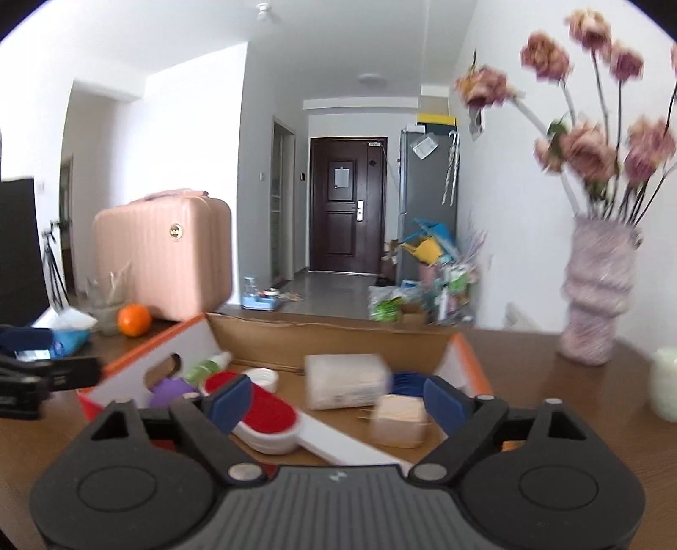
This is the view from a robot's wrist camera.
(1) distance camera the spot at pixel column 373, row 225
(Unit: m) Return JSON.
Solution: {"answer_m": 4.649}
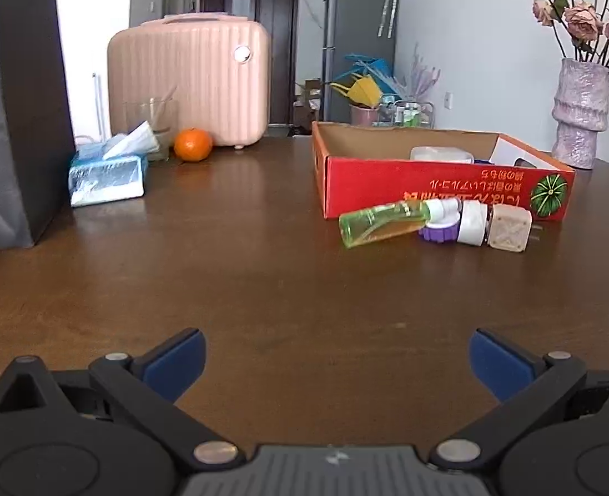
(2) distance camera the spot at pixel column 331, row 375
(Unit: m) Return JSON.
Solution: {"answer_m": 0.247}
